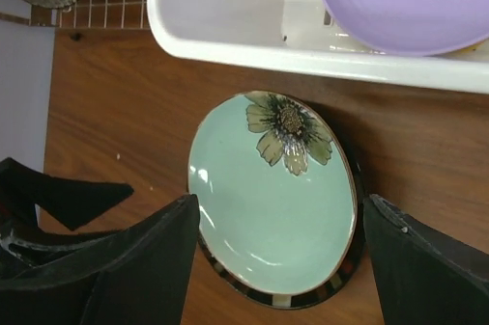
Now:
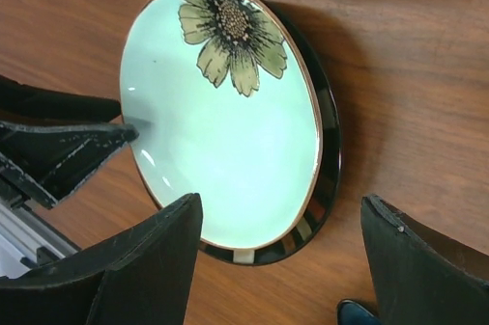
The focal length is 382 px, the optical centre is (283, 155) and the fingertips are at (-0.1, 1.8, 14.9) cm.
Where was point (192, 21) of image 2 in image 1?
[257, 116]
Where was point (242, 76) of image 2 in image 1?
[293, 160]
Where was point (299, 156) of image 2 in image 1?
[336, 224]
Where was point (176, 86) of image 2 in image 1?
[237, 162]
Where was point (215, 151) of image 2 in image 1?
[266, 216]
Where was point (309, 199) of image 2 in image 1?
[343, 258]
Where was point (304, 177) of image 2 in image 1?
[341, 241]
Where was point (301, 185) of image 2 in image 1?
[337, 247]
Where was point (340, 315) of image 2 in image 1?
out of view
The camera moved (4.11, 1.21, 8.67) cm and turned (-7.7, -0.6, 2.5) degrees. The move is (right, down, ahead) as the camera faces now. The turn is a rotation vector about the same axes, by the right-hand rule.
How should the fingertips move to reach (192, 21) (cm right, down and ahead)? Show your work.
Same point in image 1: (257, 116)
Lens distortion: small
Without the rotation = (257, 116) rotated by (7.7, 0.6, -2.5) degrees = (258, 64)
Parallax in x = 258 - 192 = 66 px
Pixels from centre = 258 - 283 = -25 px
Depth = (focal length * move right - pixels from centre * move ahead) / parallax = (382 * 4.11 - (-25) * 8.67) / 66 = (1570.02 - (-216.75)) / 66 = 1786.77 / 66 = 27.1 cm
Right of the camera = (x - centre x) * depth / focal length = (192 - 283) * 27.1 / 382 = -6.5 cm
Down from the camera = (y - centre y) * depth / focal length = (21 - 155) * 27.1 / 382 = -9.5 cm
Offset = (right, down, depth) - fingertips = (-6.5, -9.5, 27.1) - (-0.1, 1.8, 14.9) = (-6.4, -11.3, 12.2) cm
Between the fingers? no
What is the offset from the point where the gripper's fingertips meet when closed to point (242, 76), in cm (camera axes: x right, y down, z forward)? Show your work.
Same point in image 1: (293, 160)
Lens distortion: small
Without the rotation = (293, 160) rotated by (7.7, 0.6, -2.5) degrees = (296, 108)
Parallax in x = 296 - 242 = 54 px
Pixels from centre = 296 - 283 = 13 px
Depth = (focal length * move right - pixels from centre * move ahead) / parallax = (382 * 4.11 - 13 * 8.67) / 54 = (1570.02 - 112.71) / 54 = 1457.31 / 54 = 27.0 cm
Right of the camera = (x - centre x) * depth / focal length = (242 - 283) * 27.0 / 382 = -2.9 cm
Down from the camera = (y - centre y) * depth / focal length = (76 - 155) * 27.0 / 382 = -5.6 cm
Offset = (right, down, depth) - fingertips = (-2.9, -5.6, 27.0) - (-0.1, 1.8, 14.9) = (-2.8, -7.4, 12.1) cm
Between the fingers? no
